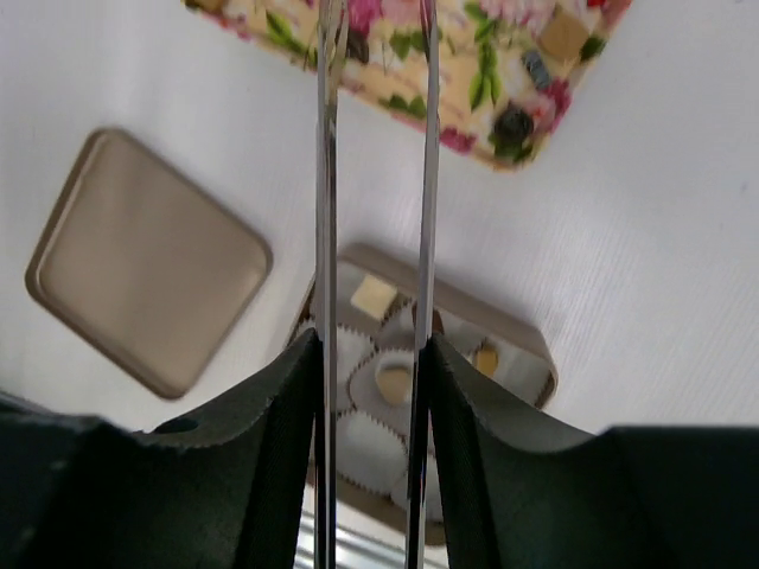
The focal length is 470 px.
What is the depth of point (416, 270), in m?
0.36
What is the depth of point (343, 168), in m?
0.36
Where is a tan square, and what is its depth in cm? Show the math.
Pixel: (151, 272)
Endpoints: (58, 201), (230, 330)
Size in the image = sqrt((230 - 58)^2 + (330 - 201)^2) = 215 px
Actual size: about 18.8 cm
Depth = focal length * actual size / size in the image = 470 * 18.8 / 215 = 41.1 cm
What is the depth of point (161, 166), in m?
0.38
